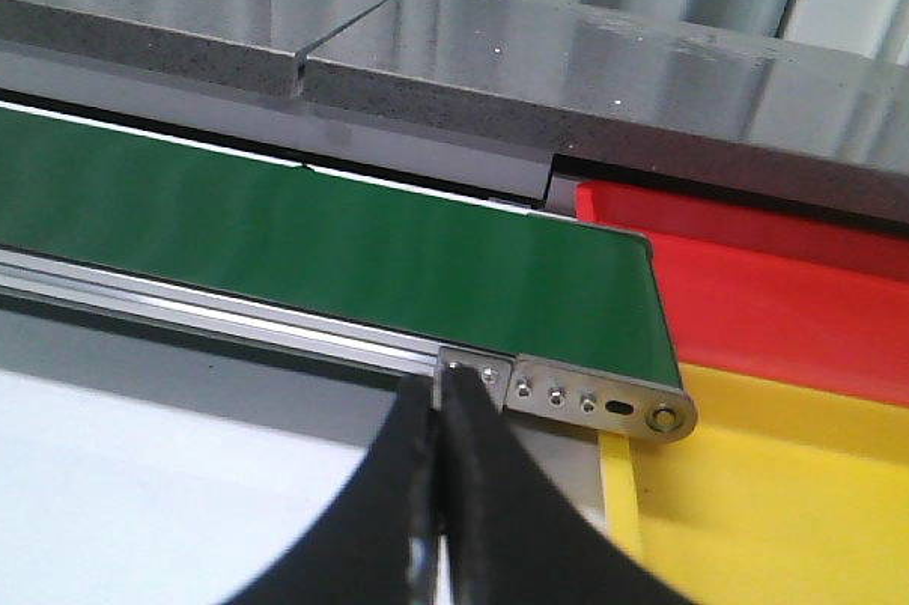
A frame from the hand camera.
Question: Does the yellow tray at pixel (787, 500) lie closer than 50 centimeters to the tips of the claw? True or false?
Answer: true

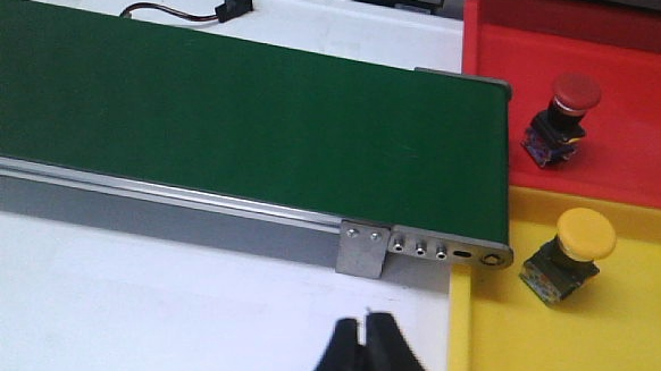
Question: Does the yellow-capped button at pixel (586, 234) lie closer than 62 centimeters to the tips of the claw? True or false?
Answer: true

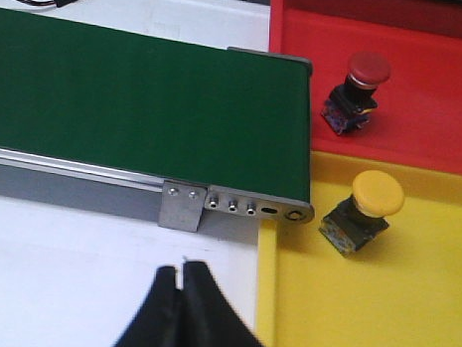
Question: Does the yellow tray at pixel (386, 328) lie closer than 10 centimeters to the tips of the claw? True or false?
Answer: false

